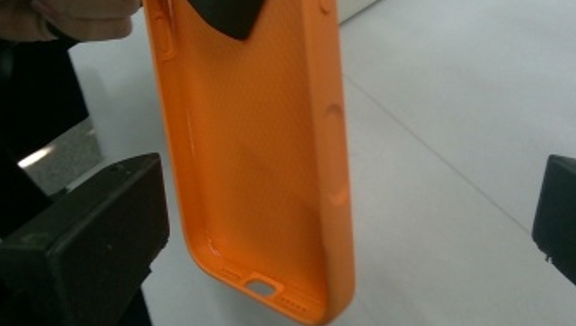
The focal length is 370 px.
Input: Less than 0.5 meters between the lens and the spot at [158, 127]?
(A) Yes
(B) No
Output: (A)
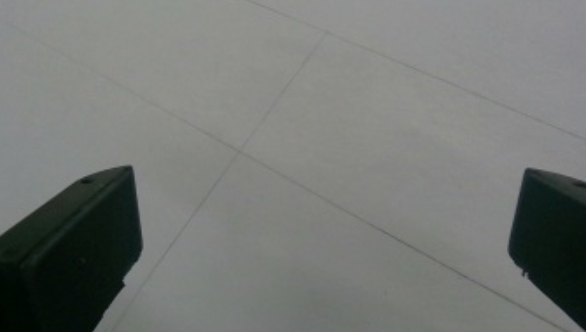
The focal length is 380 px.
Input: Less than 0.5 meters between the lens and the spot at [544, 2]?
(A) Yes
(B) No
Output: (A)
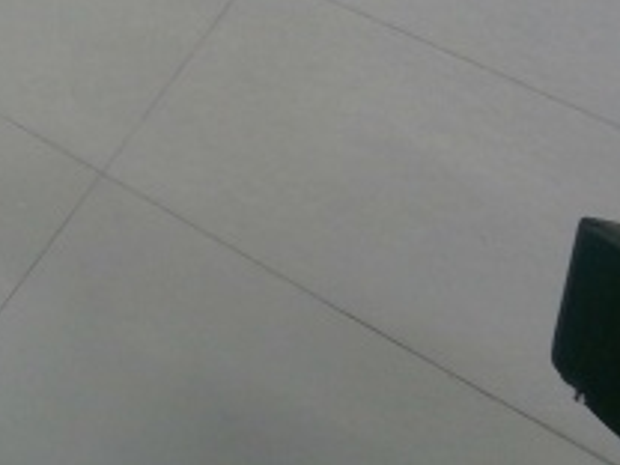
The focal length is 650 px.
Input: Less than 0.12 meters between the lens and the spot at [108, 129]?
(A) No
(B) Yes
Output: (A)
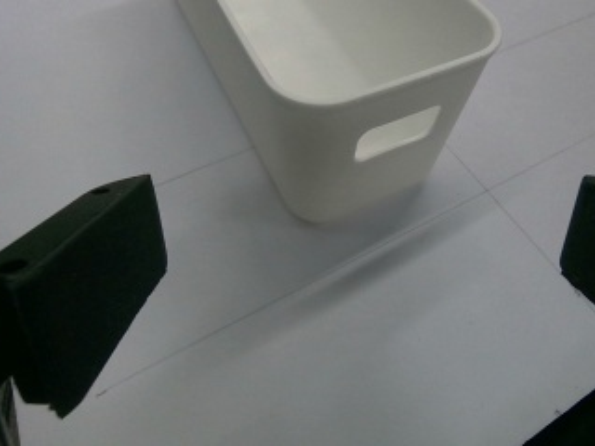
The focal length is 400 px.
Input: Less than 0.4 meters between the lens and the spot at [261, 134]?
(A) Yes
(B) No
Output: (A)
